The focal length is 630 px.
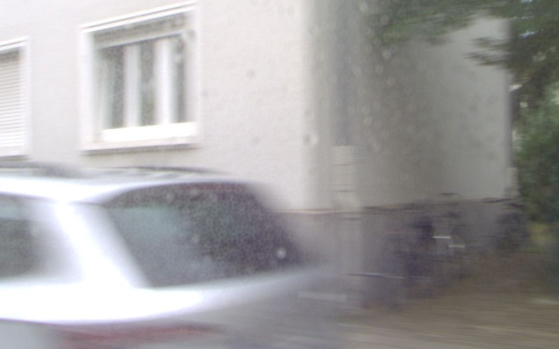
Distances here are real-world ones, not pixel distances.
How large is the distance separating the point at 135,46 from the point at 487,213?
8065 millimetres

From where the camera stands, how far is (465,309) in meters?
7.01

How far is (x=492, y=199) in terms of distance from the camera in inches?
532

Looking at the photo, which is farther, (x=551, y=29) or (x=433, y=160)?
(x=433, y=160)

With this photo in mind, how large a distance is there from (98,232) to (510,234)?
36.2ft

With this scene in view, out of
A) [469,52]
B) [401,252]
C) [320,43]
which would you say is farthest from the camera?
[469,52]

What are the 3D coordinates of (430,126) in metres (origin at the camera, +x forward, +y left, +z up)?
(9.77, -2.31, 0.70)

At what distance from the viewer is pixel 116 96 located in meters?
8.33

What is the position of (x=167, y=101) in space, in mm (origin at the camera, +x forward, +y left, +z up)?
(7578, 1364, 845)

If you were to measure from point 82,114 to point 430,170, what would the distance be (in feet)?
17.0

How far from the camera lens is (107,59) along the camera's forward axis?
8.28m

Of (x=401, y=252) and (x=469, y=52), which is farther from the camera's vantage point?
(x=469, y=52)

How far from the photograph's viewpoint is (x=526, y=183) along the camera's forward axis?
780 inches

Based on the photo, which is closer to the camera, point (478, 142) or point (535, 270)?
point (535, 270)

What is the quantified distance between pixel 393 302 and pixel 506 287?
253 centimetres

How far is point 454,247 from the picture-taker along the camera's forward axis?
29.6ft

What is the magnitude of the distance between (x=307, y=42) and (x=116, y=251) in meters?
4.66

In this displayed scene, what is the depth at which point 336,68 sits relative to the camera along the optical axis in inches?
272

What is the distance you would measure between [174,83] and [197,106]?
64cm

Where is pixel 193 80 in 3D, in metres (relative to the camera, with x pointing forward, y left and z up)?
(7.13, 0.98, 1.03)

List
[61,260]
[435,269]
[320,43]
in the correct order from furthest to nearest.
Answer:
[435,269]
[320,43]
[61,260]

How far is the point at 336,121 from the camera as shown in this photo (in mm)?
6872

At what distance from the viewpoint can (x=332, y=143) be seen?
268 inches
